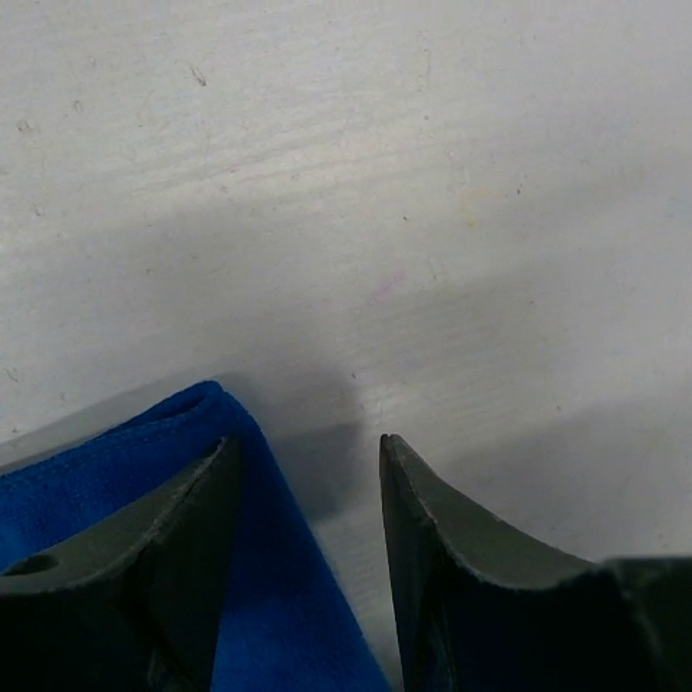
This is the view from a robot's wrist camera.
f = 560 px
1. Is the blue cloth @ (290, 630) left or right of the gripper, and by how much? In cm, please. Tell me briefly.
Looks like 0.8 cm to the left.
